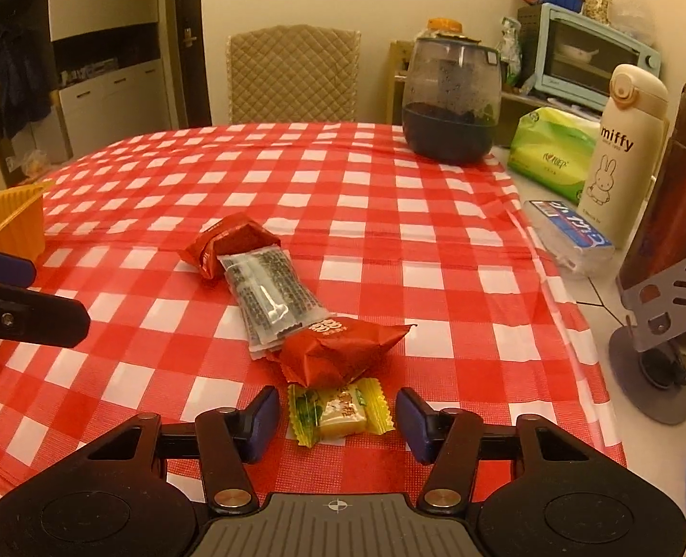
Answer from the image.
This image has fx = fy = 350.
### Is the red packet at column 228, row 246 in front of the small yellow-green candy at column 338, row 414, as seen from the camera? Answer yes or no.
no

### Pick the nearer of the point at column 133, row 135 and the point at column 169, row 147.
the point at column 169, row 147

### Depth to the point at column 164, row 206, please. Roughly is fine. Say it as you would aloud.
thirty-three centimetres

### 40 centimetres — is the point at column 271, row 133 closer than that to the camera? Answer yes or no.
no

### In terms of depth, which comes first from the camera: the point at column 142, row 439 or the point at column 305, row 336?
the point at column 142, row 439

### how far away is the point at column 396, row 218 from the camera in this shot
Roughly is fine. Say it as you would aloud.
thirty centimetres

